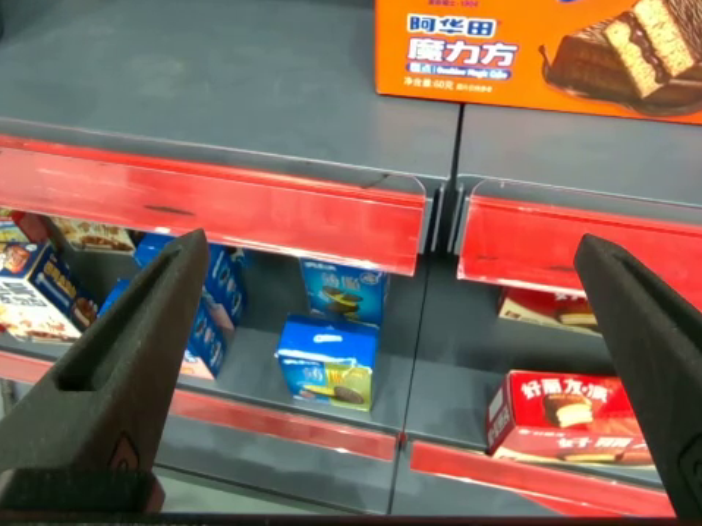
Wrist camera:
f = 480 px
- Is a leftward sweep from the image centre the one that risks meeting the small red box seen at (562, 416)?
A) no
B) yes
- A) no
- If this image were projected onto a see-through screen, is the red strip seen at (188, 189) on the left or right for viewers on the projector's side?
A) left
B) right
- A) left
